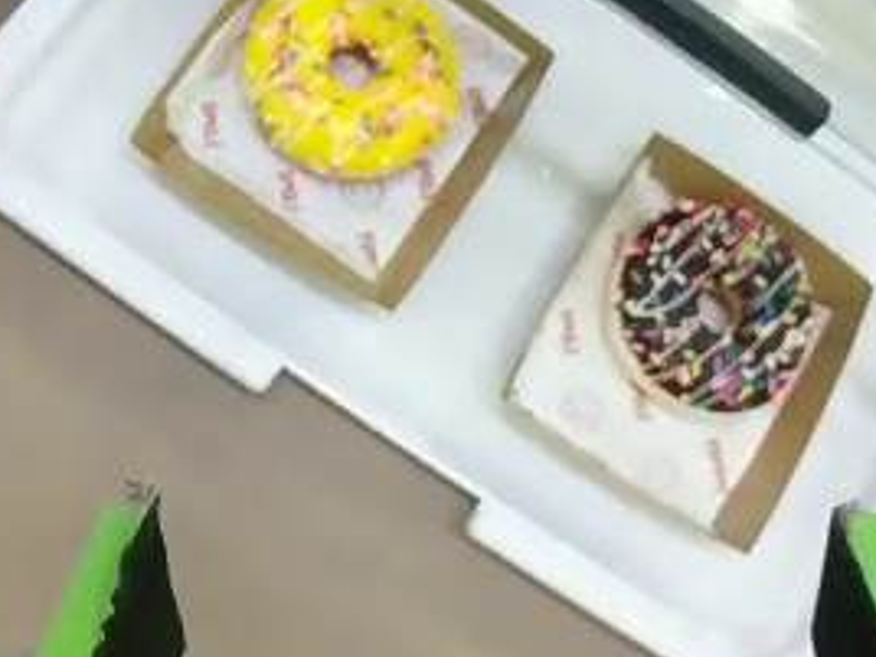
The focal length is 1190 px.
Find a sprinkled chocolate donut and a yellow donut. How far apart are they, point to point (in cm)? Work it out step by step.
Sprinkled chocolate donut: at (707, 292), depth ≈ 50.5 cm
Yellow donut: at (351, 57), depth ≈ 51.5 cm
Offset across the image ≈ 18.6 cm
Depth offset = 51.5 - 50.5 = 1.0 cm
Straight-line distance = sqrt(offset across the image^2 + depth offset^2) = sqrt(18.6^2 + 1.0^2) = 18.6 cm
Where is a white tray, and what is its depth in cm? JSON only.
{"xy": [53, 96], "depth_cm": 48.7}
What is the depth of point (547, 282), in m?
0.517
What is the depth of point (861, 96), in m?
0.358
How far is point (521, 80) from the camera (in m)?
0.522
